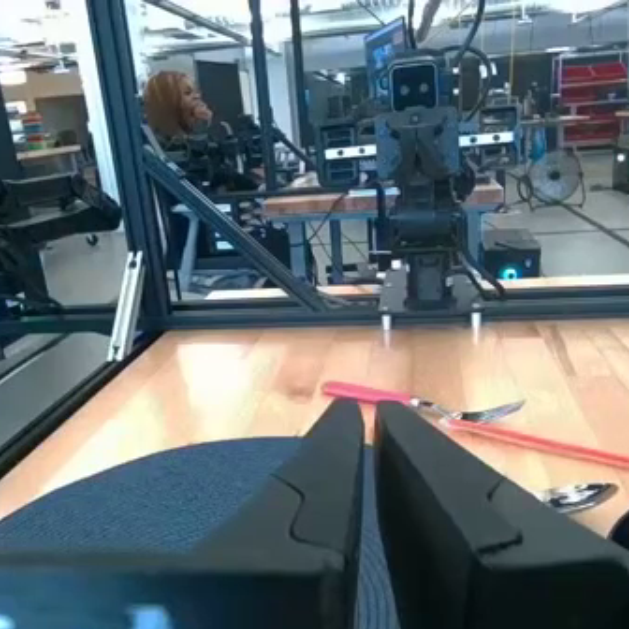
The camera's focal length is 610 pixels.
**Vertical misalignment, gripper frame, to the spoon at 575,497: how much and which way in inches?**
The spoon at 575,497 is 7.9 in down.

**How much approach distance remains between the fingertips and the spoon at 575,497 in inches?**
About 10.4 in along the axis.

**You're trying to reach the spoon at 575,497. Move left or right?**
Right, as far as I can tell.

